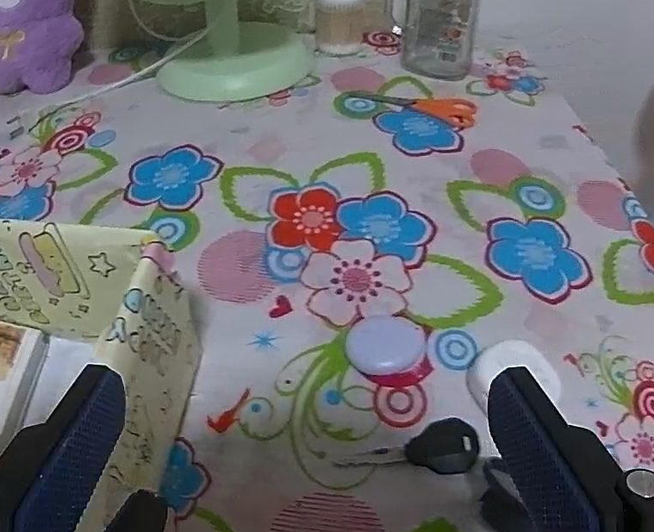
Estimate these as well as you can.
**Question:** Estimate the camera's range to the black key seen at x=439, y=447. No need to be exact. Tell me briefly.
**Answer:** 26 cm, roughly.

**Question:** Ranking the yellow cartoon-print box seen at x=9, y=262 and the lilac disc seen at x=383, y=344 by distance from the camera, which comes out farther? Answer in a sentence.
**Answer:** The lilac disc sits farther back.

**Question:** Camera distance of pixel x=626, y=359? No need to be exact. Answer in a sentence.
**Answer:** It's about 30 cm away.

